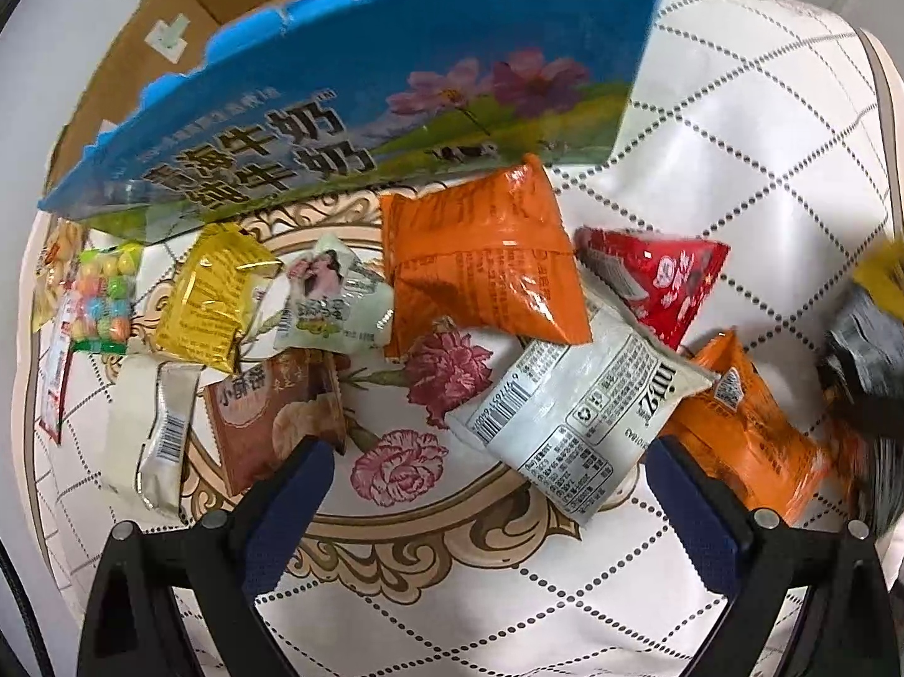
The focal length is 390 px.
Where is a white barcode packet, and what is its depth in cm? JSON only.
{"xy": [578, 411], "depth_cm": 16.5}
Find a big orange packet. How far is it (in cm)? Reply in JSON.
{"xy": [484, 263], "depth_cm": 16.2}
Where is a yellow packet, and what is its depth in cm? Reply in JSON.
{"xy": [211, 293], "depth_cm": 19.5}
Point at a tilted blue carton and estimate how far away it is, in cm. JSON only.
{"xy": [385, 88], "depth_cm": 12.6}
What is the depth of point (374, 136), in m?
0.16
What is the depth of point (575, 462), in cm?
16.6
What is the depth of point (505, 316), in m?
0.16
